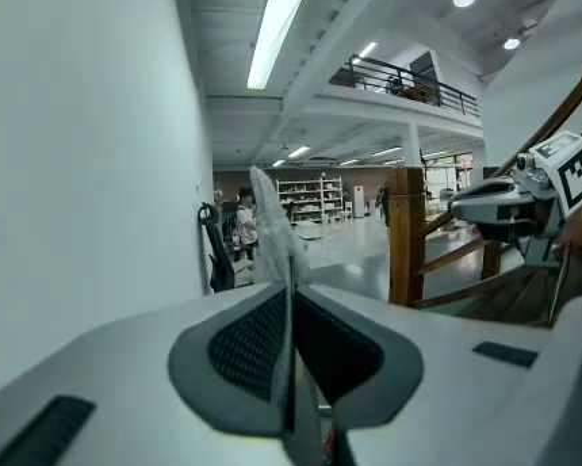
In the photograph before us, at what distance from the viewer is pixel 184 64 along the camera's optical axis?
2.996 ft

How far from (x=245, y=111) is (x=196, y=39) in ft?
4.394

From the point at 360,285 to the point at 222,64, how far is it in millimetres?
3095

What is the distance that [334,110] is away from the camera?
268.9 cm

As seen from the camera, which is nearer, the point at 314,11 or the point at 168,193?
the point at 168,193

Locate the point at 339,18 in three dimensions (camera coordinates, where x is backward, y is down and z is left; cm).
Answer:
(-100.1, -160.8, -38.8)

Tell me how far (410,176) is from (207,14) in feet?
5.941

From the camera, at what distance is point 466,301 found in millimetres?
1728

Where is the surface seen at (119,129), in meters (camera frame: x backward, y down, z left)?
(-0.368, -0.234, 0.427)

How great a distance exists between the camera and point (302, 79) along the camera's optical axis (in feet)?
6.063

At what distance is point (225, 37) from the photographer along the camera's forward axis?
1.175 metres

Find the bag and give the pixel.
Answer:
[272,230]

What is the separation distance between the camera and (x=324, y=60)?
138.7cm

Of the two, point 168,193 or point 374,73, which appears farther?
point 374,73

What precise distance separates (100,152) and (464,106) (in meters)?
6.668

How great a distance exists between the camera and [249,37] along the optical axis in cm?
121.9

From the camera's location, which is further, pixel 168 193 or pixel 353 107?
pixel 353 107

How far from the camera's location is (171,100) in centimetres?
76.5
